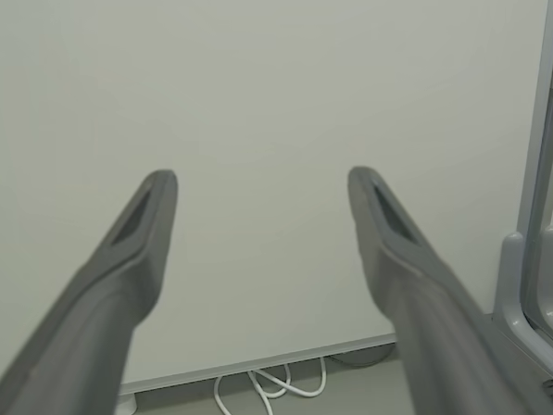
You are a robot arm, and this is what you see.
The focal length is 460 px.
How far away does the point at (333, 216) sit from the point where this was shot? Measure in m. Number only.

0.703

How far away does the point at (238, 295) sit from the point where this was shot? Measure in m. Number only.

0.723

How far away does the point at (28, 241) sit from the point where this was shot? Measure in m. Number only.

0.615

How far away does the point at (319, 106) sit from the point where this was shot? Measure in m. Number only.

0.627

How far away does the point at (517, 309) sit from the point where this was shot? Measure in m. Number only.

0.845

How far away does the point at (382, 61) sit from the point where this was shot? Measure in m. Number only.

0.619

